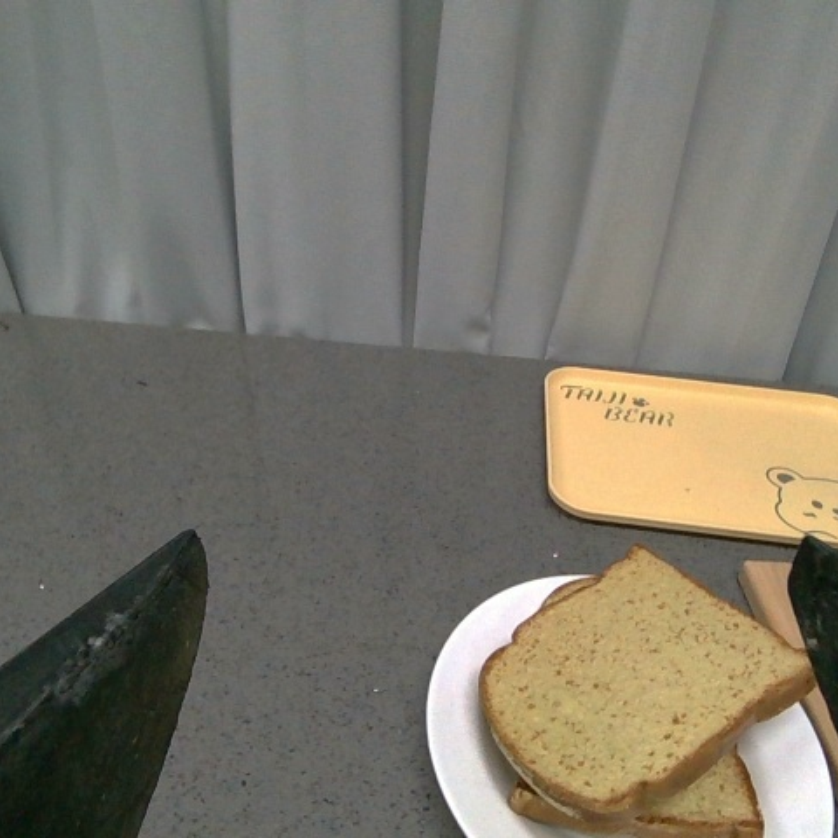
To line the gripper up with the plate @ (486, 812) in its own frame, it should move 0.6in to the right and 9.6in down.
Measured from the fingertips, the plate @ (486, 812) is 10.5in away.
